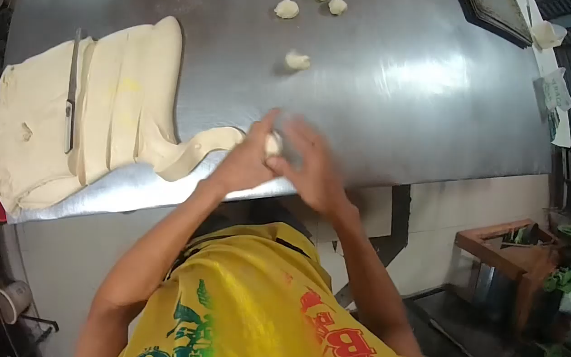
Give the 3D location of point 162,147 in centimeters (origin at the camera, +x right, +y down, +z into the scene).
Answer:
(-23.2, -6.2, 49.0)

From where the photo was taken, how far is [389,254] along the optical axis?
1624mm

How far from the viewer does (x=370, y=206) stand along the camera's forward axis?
1.517 m

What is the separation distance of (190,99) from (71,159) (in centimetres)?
28.4

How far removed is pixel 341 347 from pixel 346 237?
21.6cm

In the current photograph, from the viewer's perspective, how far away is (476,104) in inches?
27.70

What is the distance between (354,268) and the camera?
0.406 m

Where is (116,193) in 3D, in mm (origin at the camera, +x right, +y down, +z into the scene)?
(-356, 25, 512)

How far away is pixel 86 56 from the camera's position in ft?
1.519

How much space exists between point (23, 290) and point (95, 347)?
1.797 m

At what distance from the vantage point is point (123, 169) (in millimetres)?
510

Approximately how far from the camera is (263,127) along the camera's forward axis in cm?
44.1

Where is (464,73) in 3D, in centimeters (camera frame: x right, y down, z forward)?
(57.6, -33.5, 69.4)

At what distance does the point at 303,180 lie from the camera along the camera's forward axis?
1.357 ft

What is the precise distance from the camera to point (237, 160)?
41.2 cm

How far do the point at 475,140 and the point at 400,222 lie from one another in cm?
100.4
